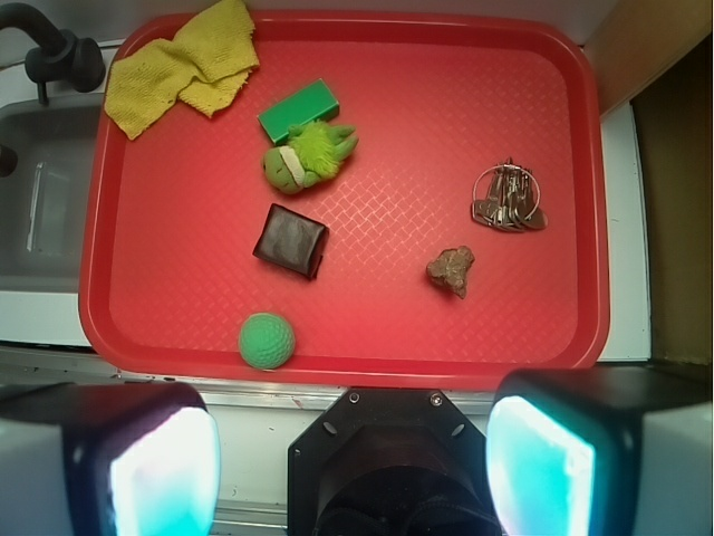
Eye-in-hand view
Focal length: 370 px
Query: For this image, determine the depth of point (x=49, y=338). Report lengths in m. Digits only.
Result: 0.294
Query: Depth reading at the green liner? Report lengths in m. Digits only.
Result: Not in frame
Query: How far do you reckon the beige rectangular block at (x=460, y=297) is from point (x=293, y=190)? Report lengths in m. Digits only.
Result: No beige rectangular block visible
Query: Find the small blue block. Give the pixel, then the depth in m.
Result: No small blue block visible
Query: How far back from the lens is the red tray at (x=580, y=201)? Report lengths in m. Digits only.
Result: 0.279
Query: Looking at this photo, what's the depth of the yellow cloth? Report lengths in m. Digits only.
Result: 0.296
